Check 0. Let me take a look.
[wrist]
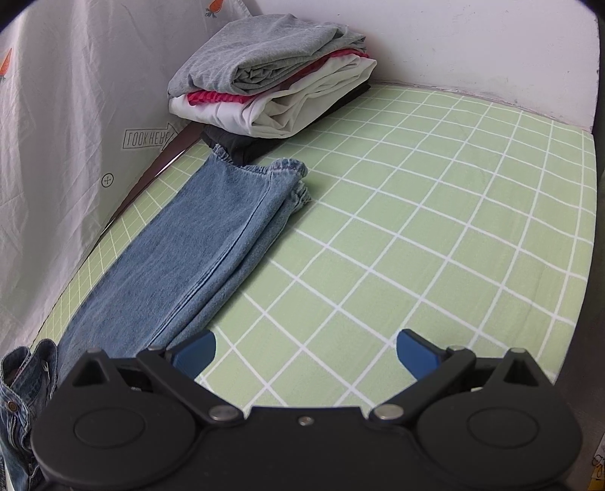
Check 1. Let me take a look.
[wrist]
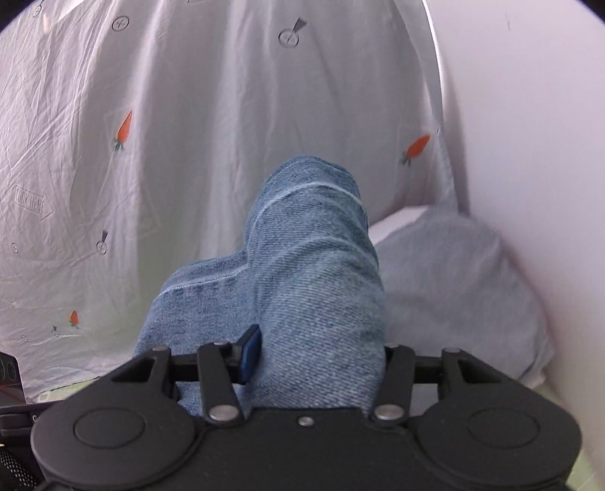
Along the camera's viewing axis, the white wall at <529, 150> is 22.8cm out.
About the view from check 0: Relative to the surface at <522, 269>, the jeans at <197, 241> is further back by 14.0cm.
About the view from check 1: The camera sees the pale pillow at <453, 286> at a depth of 30.2cm.
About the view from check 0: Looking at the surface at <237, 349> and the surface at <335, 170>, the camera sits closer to the surface at <237, 349>.
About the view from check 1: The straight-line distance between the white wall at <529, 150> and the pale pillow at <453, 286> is 19.1cm.
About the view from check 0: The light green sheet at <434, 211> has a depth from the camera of 22.0cm.
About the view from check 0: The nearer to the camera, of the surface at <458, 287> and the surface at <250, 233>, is the surface at <458, 287>.
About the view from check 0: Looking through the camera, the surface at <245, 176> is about 34.3cm away.
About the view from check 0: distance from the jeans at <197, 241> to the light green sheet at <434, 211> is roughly 24.7cm
